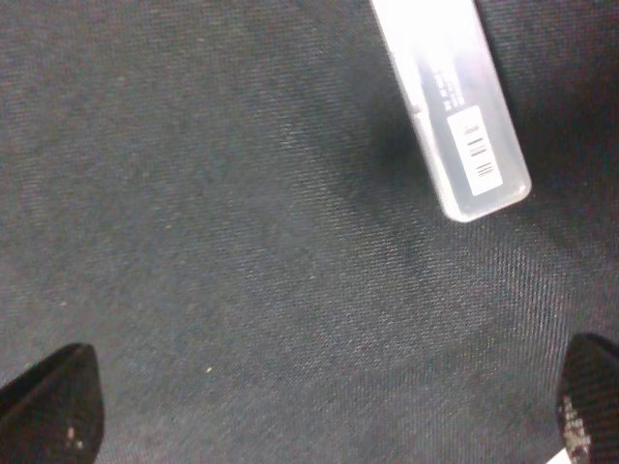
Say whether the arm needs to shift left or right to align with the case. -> right
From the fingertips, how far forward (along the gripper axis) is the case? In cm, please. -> around 13 centimetres
